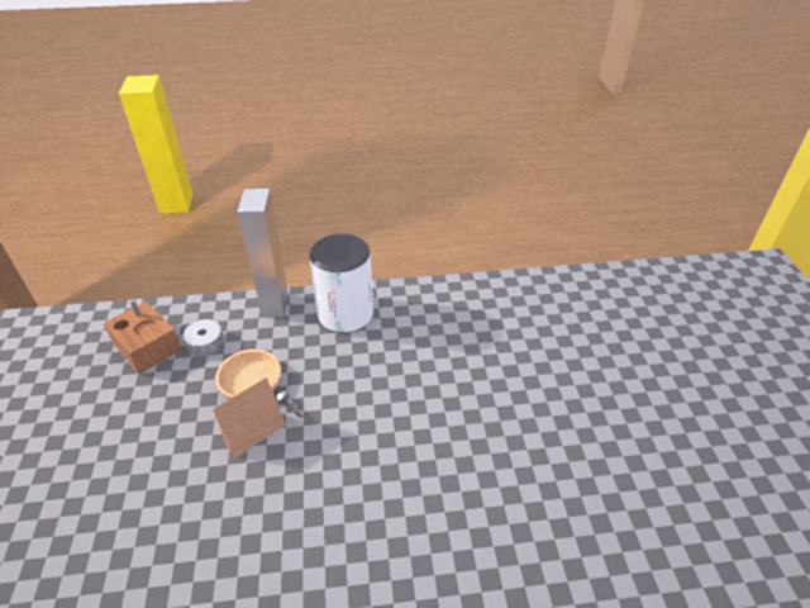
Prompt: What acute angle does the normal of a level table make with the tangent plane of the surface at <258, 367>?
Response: 89 degrees

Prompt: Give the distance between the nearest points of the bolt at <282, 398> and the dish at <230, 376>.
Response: 12 mm

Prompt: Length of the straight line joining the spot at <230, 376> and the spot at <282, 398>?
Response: 79 mm

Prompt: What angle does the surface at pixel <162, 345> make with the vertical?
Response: 1 degree

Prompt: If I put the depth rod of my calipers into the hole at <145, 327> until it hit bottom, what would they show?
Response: 5 mm

